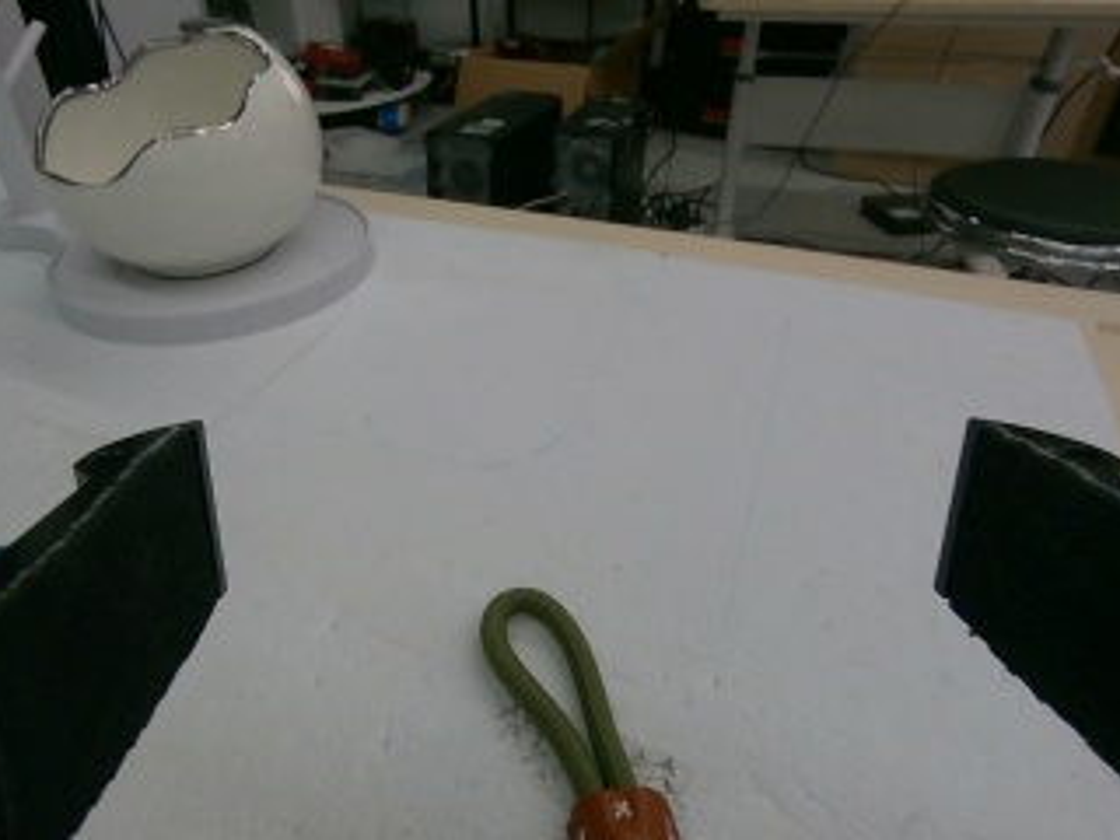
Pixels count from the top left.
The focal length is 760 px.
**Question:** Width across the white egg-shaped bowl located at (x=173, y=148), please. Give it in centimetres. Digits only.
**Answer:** 12.5

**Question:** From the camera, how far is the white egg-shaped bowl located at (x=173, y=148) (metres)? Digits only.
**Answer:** 0.317

